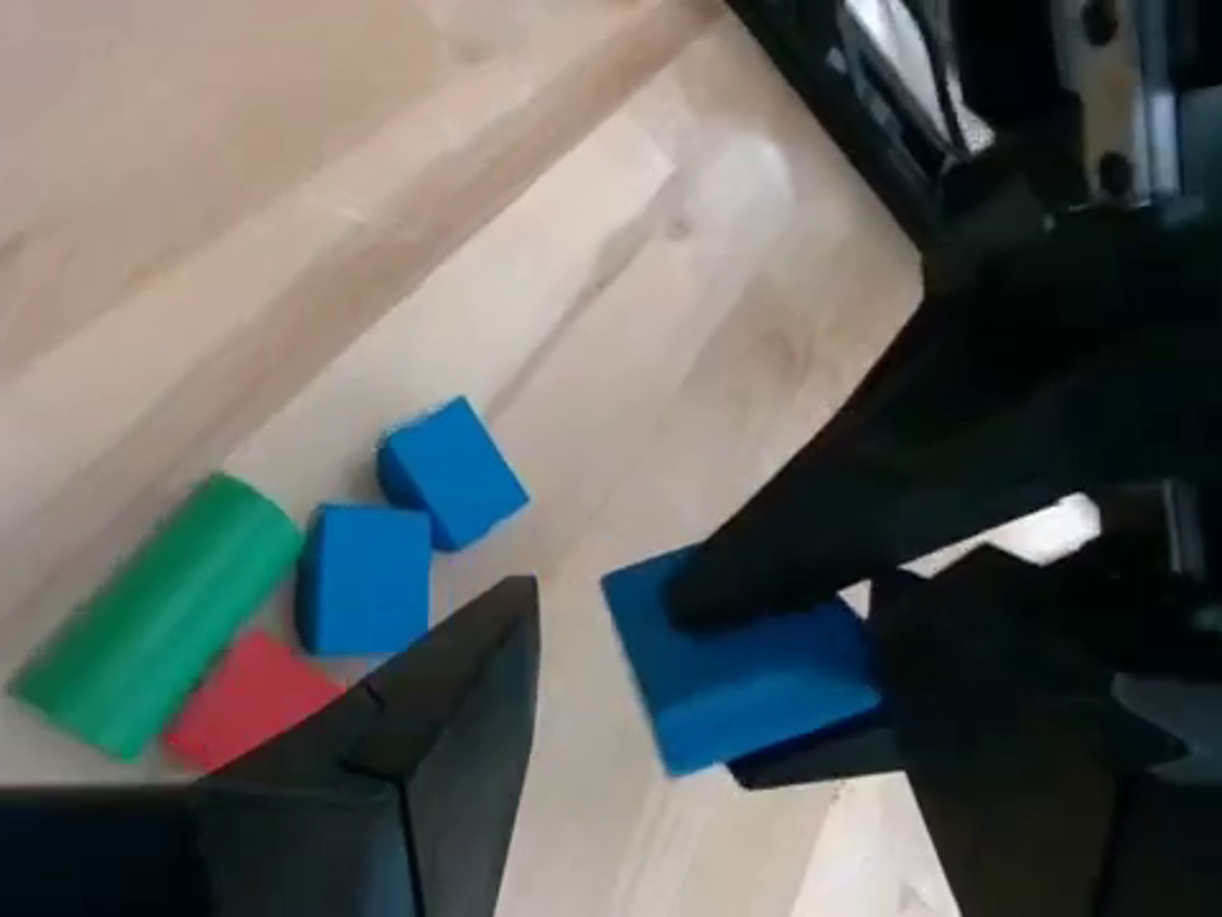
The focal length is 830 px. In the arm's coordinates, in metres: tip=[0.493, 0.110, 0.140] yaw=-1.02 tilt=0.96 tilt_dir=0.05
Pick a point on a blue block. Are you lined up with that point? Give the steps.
Blue block: at (744, 686)
Where the gripper would land if it went straight down: (700, 601)
Offset right in the image ≈ 0.006 m
Offset up in the image ≈ -0.011 m
Image right, in the arm's axes = (cos(yaw), sin(yaw)) = (cos(-1.02), sin(-1.02)) = (0.523, -0.852)
Image up, in the arm's axes = (-sin(yaw), cos(yaw)) = (0.852, 0.523)
Move = offset right * image right + offset up * image up = 0.006 * (0.523, -0.852) + (-0.011) * (0.852, 0.523) = (-0.006, -0.011) m
Target = tip + move = (0.493, 0.110) + (-0.006, -0.011) = (0.487, 0.099) m
Distance to move = sqrt((-0.006)^2 + (-0.011)^2) = 0.013 m
Lined up (within 0.02 m)? 0.013 < 0.02, so yes
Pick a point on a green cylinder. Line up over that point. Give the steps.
Green cylinder: at (128, 658)
Where the gripper would land if it went straight down: (700, 601)
Offset right in the image ≈ -0.057 m
Offset up in the image ≈ 0.005 m, after correcting for the viewing angle (in raw pixels, the point is below the landing spot)
Image right, in the arm's axes = (cos(yaw), sin(yaw)) = (cos(-1.02), sin(-1.02)) = (0.523, -0.852)
Image up, in the arm's axes = (-sin(yaw), cos(yaw)) = (0.852, 0.523)
Move = offset right * image right + offset up * image up = -0.057 * (0.523, -0.852) + 0.005 * (0.852, 0.523) = (-0.026, 0.051) m
Target = tip + move = (0.493, 0.110) + (-0.026, 0.051) = (0.467, 0.161) m
Distance to move = sqrt((-0.026)^2 + 0.051^2) = 0.057 m
Already lined up (within 0.02 m)? 0.057 >= 0.02, so no
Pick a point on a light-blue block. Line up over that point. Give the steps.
Light-blue block: at (365, 564)
Where the gripper would land if it went straight down: (700, 601)
Offset right in the image ≈ -0.009 m
Offset up in the image ≈ 0.036 m
Image right, in the arm's axes = (cos(yaw), sin(yaw)) = (cos(-1.02), sin(-1.02)) = (0.523, -0.852)
Image up, in the arm's axes = (-sin(yaw), cos(yaw)) = (0.852, 0.523)
Move = offset right * image right + offset up * image up = -0.009 * (0.523, -0.852) + 0.036 * (0.852, 0.523) = (0.026, 0.026) m
Target = tip + move = (0.493, 0.110) + (0.026, 0.026) = (0.519, 0.136) m
Distance to move = sqrt(0.026^2 + 0.026^2) = 0.037 m
Already lined up (within 0.02 m)? 0.037 >= 0.02, so no
